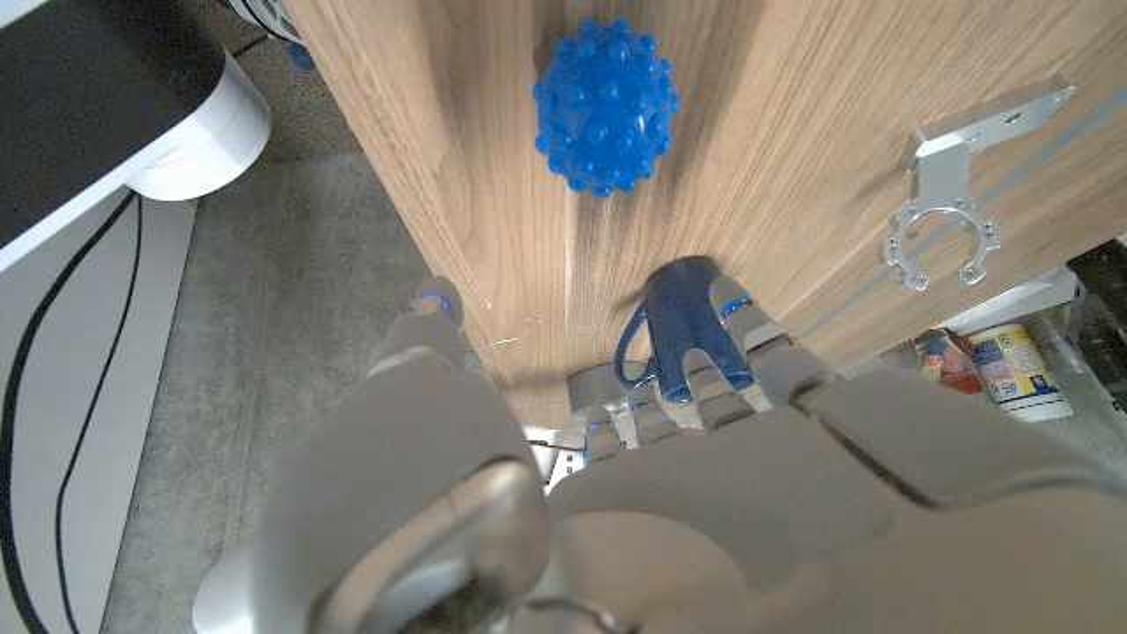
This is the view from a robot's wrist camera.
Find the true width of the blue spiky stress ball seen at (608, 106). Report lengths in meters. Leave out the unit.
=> 0.057
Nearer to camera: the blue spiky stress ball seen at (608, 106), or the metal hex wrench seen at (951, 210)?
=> blue spiky stress ball
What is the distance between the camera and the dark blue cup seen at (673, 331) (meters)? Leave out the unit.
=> 0.323
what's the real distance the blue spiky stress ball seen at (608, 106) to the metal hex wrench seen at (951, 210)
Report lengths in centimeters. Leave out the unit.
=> 25.2
